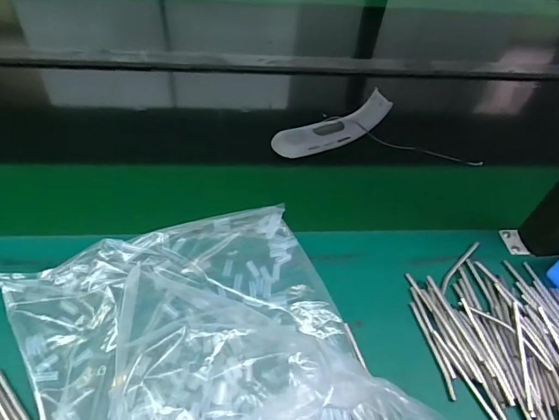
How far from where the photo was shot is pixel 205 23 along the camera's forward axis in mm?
1657

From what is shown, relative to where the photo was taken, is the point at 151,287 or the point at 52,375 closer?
the point at 52,375

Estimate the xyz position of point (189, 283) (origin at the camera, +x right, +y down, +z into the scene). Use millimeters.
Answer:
(-100, 82, 461)

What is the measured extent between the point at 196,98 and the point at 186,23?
1.064 ft

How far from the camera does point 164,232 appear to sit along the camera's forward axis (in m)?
0.496

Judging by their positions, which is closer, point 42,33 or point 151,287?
point 151,287

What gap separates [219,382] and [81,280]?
0.617 ft

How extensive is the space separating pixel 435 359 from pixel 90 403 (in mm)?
339

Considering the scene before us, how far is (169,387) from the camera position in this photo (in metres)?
0.391

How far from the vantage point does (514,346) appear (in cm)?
43.3

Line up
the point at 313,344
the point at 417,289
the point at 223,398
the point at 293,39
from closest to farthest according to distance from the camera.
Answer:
1. the point at 223,398
2. the point at 313,344
3. the point at 417,289
4. the point at 293,39

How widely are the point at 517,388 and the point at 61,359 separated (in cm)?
44.8

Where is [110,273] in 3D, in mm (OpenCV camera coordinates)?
(-182, 68, 446)

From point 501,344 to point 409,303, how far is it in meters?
0.099

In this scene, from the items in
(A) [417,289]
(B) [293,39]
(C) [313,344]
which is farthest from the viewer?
(B) [293,39]

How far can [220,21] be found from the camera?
5.477 feet

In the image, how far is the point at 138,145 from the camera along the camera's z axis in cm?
137.7

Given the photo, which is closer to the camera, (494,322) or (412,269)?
(494,322)

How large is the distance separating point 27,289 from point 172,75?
1.493 meters

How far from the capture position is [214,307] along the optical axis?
446 mm

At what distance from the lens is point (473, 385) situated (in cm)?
41.5

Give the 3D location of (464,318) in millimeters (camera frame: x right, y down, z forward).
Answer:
(204, 119, 458)

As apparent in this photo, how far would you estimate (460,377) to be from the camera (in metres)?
0.421
